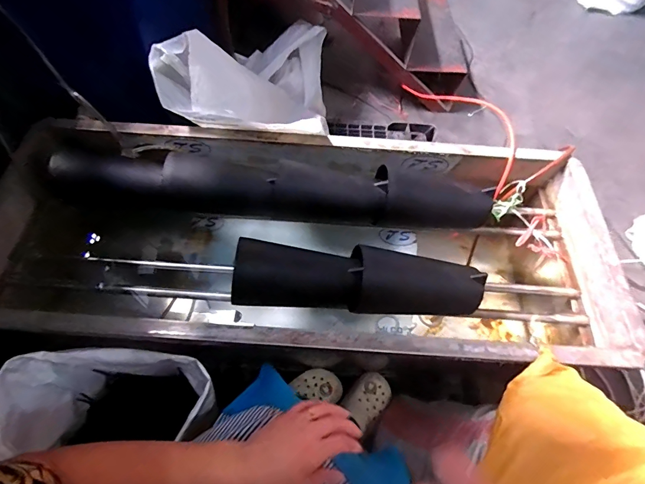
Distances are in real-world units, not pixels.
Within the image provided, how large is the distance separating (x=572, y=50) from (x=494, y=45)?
444 millimetres

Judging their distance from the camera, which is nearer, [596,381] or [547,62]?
[596,381]

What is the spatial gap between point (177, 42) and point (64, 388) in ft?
2.572

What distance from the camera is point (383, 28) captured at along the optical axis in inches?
88.45

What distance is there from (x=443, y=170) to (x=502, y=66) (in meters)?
1.393

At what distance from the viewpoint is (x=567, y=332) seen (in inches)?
33.58

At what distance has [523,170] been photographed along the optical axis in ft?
3.011

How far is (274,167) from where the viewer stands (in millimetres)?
775

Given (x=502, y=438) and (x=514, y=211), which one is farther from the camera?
(x=514, y=211)

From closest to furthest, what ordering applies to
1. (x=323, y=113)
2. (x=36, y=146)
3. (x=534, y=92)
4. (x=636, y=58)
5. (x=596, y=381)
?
(x=36, y=146) → (x=596, y=381) → (x=323, y=113) → (x=534, y=92) → (x=636, y=58)

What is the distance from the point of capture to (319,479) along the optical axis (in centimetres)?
43.1

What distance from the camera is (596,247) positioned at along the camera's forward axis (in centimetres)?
79.6

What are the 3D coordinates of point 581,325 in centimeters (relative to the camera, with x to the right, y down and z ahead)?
(53.3, 17.3, 81.2)

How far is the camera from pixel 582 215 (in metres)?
0.861

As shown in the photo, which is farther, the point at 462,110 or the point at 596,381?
the point at 462,110

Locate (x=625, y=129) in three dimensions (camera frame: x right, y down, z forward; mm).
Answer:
(1334, -498, 1748)

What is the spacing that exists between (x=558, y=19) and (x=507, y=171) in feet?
6.396

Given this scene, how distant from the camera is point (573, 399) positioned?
1.910 feet

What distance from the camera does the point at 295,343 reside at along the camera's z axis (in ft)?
2.147

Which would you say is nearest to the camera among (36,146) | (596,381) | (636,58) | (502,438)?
(502,438)

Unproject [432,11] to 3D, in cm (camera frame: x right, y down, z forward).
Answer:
(48.0, -102.5, 169.7)

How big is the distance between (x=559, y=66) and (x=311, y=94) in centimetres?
141.5

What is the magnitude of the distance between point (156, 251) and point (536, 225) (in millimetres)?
960
